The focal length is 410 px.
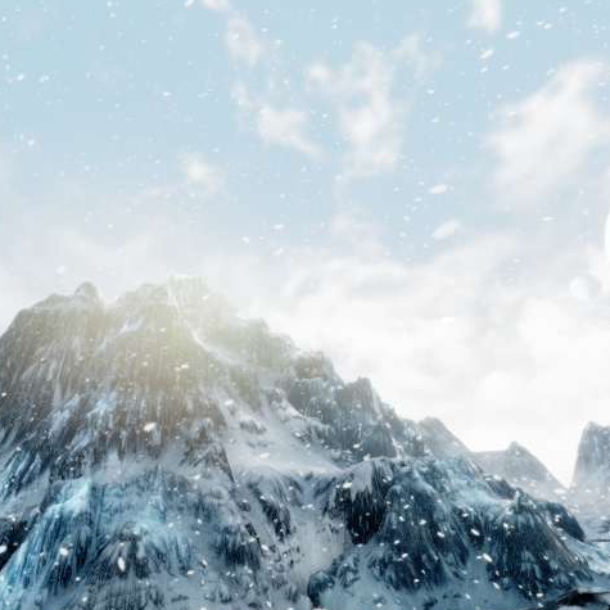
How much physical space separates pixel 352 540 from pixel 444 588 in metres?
3.34

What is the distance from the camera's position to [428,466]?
693 inches

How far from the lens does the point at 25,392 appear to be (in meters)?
28.8

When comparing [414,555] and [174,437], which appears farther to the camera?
[174,437]

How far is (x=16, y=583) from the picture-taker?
9799 mm

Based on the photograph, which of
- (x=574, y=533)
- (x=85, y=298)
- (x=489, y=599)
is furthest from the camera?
(x=85, y=298)

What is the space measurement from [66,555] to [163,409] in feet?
42.4

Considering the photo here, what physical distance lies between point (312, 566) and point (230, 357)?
26.6 meters

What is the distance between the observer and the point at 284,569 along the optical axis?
43.4 feet

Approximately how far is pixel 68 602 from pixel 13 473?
14.8 metres

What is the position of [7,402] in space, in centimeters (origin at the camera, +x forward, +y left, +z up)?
(2812, 2197, -733)

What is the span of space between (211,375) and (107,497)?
17946mm

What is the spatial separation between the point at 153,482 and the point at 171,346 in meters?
15.0

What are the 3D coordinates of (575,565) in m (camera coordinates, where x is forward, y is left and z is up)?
(12.74, -7.99, -7.85)

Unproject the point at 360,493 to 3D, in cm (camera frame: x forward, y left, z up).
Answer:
(1572, -204, -732)

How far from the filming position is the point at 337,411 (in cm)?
3406

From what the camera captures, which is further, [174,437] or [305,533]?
[174,437]

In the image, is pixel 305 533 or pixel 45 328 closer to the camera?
pixel 305 533

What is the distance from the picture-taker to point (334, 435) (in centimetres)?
2979

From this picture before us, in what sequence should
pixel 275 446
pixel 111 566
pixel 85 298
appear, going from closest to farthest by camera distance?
1. pixel 111 566
2. pixel 275 446
3. pixel 85 298

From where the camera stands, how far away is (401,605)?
474 inches

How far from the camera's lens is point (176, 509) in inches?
495

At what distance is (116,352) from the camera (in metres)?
25.3
